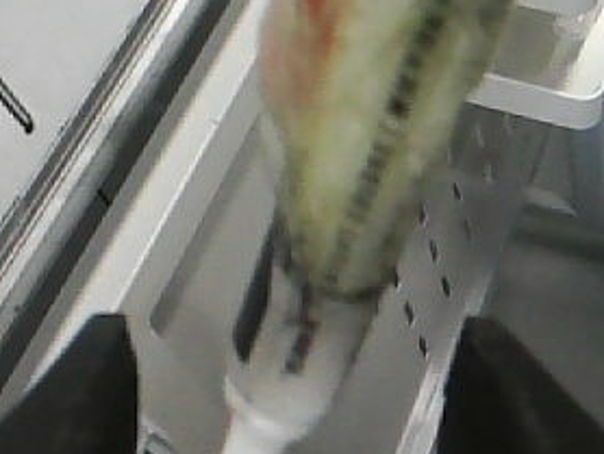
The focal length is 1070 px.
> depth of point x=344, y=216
10.9 centimetres.
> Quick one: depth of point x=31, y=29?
24.3 centimetres.
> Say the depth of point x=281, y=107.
11.2 centimetres.
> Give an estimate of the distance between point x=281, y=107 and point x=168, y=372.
23.9 centimetres.
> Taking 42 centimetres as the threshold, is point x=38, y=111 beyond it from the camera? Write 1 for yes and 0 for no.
0
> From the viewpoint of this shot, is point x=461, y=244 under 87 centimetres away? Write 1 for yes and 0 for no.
1
